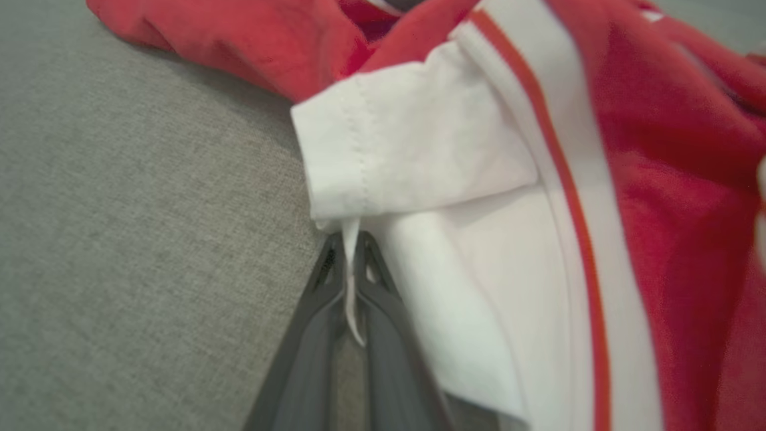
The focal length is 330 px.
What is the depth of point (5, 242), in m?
0.114
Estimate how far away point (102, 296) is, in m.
0.102
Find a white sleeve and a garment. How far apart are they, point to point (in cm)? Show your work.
White sleeve: pixel (410, 140), depth ≈ 8.0 cm
Garment: pixel (568, 241), depth ≈ 9.2 cm
Offset in the image plane ≈ 5.4 cm
Depth offset = 9.2 − 8.0 = 1.2 cm
Straight-line distance = √(offset in the image plane² + depth offset²) = √(5.4² + 1.2²) = 5.5 cm
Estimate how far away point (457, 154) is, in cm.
8.4
